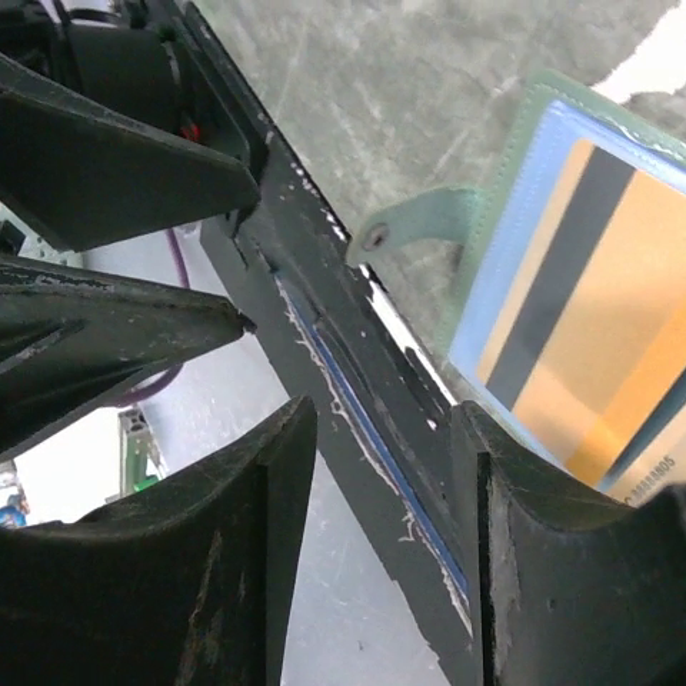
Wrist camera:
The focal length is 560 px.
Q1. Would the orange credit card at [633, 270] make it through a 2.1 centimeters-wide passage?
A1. no

